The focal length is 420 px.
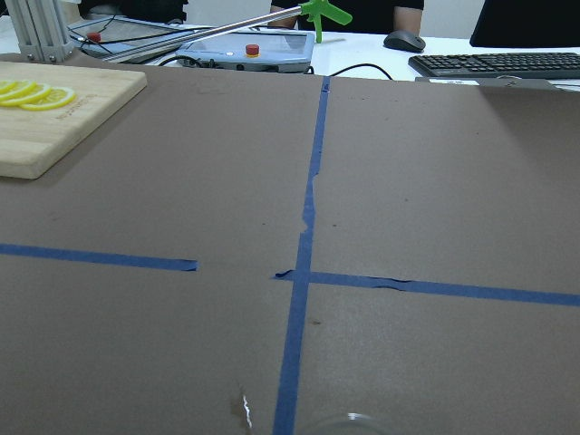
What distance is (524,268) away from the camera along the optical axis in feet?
0.96

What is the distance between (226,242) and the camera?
30.5cm

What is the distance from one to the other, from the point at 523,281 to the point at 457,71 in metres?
0.74

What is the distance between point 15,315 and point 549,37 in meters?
0.74

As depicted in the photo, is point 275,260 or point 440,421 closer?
point 440,421

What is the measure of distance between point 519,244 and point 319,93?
0.32m

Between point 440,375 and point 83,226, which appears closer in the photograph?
point 440,375

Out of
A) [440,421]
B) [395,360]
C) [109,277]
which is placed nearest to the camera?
[440,421]

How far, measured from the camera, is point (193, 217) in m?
0.33

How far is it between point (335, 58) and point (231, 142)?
66.9 cm

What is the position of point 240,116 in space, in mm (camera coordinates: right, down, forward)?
(-58, -114, 480)

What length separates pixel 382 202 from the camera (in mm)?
352

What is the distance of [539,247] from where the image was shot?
31.1 cm

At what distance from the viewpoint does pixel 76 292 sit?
26.2cm

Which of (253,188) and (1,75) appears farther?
(1,75)

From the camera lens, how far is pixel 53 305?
0.25 metres

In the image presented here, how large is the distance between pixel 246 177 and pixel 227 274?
4.82 inches

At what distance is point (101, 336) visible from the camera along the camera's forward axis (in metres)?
0.24

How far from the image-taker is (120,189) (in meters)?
0.35

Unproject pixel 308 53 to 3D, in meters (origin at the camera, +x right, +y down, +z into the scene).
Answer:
(0.038, -0.359, 0.922)

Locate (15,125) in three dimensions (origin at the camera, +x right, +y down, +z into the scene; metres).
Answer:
(-0.268, -0.088, 0.406)

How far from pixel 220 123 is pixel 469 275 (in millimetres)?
303

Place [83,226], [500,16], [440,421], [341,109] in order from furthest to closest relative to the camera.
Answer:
[500,16]
[341,109]
[83,226]
[440,421]
